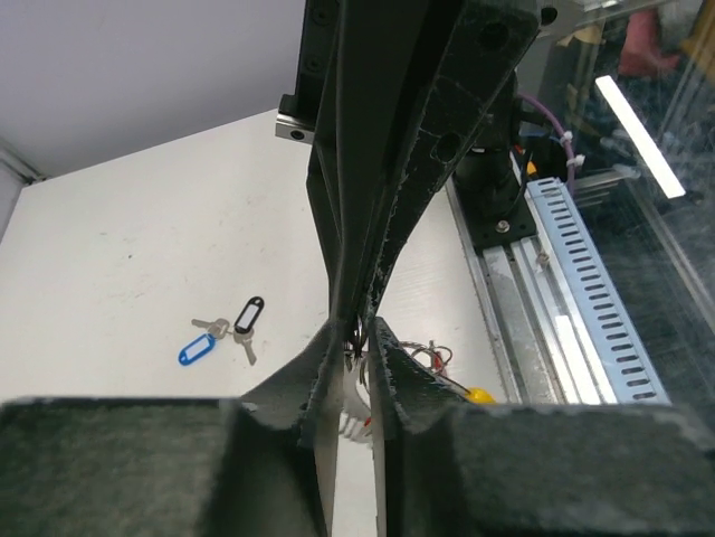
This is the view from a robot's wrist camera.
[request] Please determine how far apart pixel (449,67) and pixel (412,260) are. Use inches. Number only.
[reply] 14.8
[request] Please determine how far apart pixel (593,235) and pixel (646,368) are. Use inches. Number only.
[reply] 5.7
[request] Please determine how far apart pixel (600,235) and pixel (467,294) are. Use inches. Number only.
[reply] 6.0
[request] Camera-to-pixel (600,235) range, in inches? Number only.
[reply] 17.8
